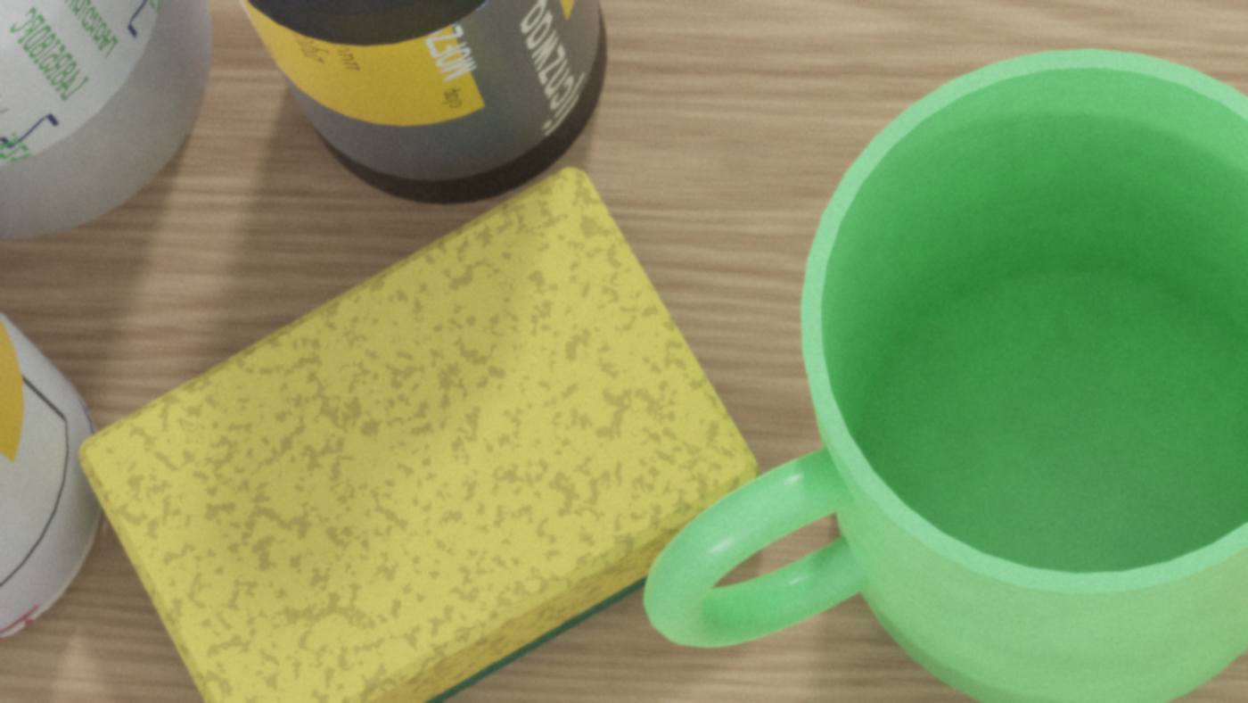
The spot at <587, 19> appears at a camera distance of 25 in.
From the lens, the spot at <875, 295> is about 23 in away.
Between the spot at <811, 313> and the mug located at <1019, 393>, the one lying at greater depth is the mug located at <1019, 393>.
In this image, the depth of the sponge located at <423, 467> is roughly 24 in.
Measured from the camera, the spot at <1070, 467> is 25 in away.
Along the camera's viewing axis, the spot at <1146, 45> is 26 in out.
